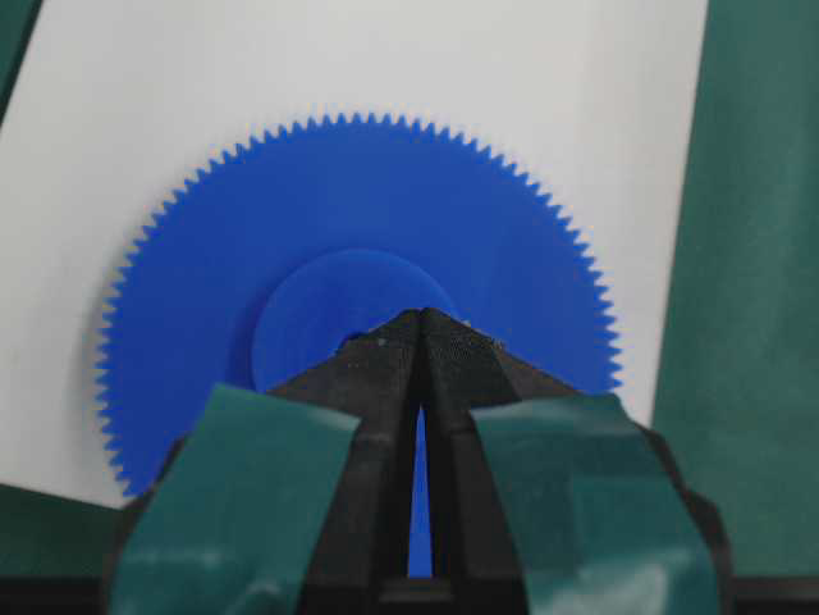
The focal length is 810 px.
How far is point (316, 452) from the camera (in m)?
0.079
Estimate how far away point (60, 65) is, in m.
0.261
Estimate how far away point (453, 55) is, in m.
0.267
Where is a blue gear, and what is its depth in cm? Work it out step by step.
Location: (334, 224)
Edges: (104, 333), (572, 230)
Apparent span = sqrt((572 - 104)^2 + (333 - 230)^2) = 479 px
Physical span: about 13.7 cm
Depth = focal length * physical span / apparent span = 810 * 13.7 / 479 = 23.2 cm
